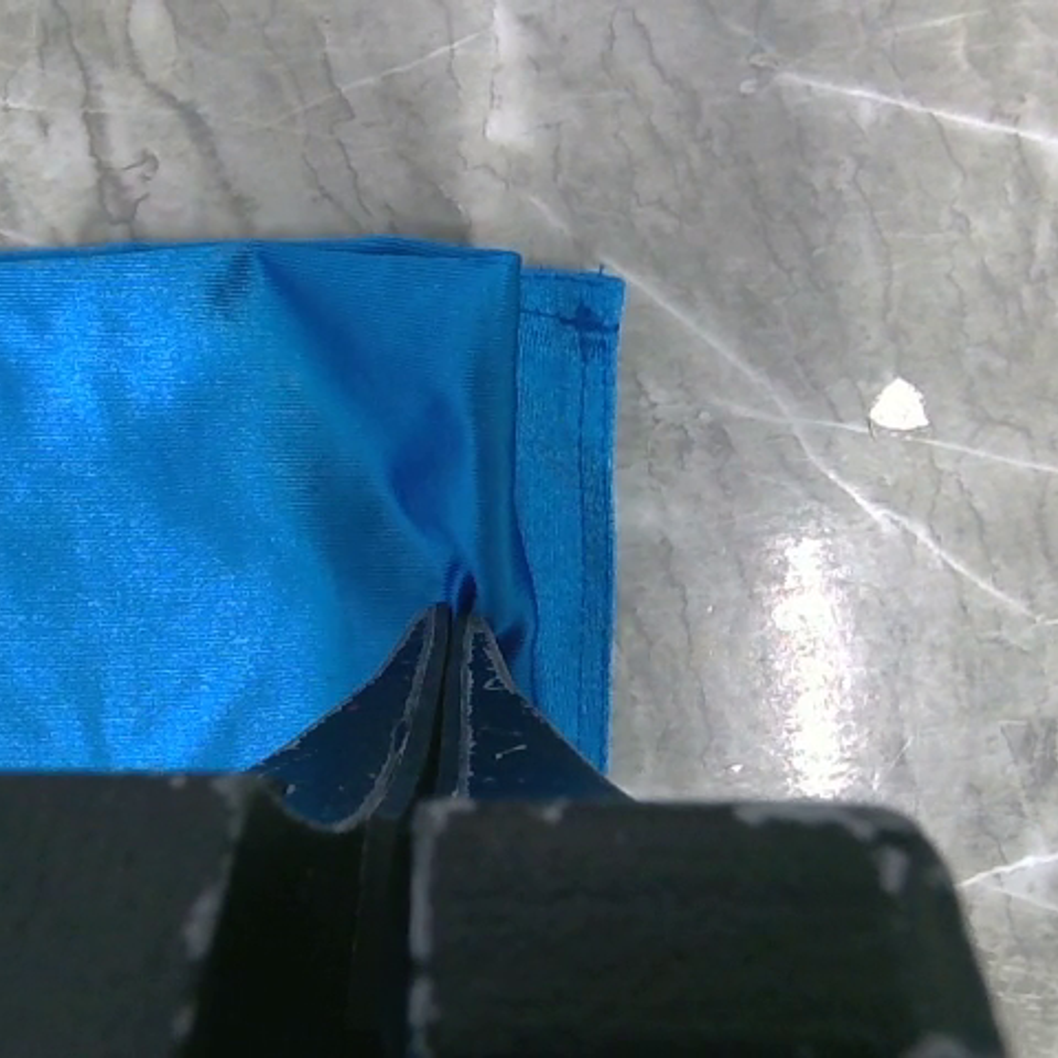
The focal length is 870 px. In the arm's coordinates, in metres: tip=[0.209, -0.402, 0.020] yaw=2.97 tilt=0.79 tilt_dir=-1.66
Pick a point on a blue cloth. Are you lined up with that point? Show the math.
Blue cloth: pixel (128, 501)
Going straight down, the gripper lands at: (459, 633)
Offset right in the picture ~ -0.058 m
Offset up in the picture ~ 0.022 m
Picture right, in the arm's axes = (cos(yaw), sin(yaw)) = (cos(2.97), sin(2.97)) = (-0.985, 0.171)
Picture up, in the arm's axes = (-sin(yaw), cos(yaw)) = (-0.171, -0.985)
Move = offset right * picture right + offset up * picture up = -0.058 * (-0.985, 0.171) + 0.022 * (-0.171, -0.985) = (0.053, -0.032) m
New position = tip + move = (0.209, -0.402) + (0.053, -0.032) = (0.262, -0.434) m
Distance to move = sqrt(0.053**2 + (-0.032)**2) = 0.062 m
Lined up (within 0.02 m)? 0.062 >= 0.02, so no
